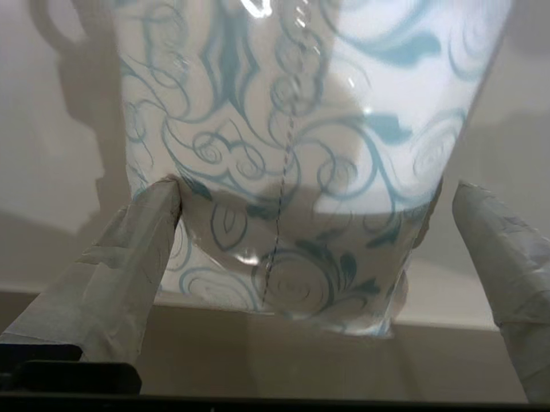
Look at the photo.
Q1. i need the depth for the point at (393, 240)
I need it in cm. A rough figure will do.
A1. 13

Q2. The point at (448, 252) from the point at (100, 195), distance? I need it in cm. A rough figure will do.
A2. 16

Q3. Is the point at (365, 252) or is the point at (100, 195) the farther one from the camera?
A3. point at (100, 195)

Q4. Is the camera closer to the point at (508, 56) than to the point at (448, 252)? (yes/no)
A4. Yes.

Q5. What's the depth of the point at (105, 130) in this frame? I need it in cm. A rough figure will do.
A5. 15

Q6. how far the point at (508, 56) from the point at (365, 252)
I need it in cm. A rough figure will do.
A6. 8

